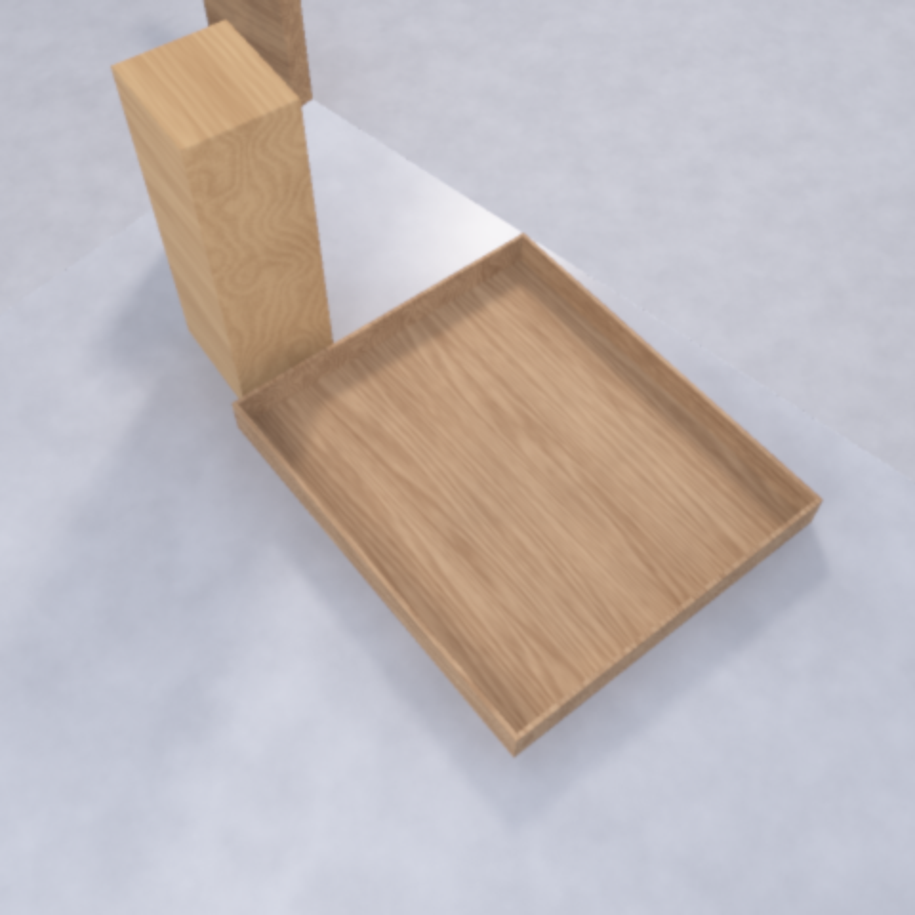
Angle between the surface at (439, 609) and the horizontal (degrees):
0
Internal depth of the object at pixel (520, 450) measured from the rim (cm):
3
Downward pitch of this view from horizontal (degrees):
57
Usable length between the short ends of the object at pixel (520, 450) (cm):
31
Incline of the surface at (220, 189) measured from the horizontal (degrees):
90
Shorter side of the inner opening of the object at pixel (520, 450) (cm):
27
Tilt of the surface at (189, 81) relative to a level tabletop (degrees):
0
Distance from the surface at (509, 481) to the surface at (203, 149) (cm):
31
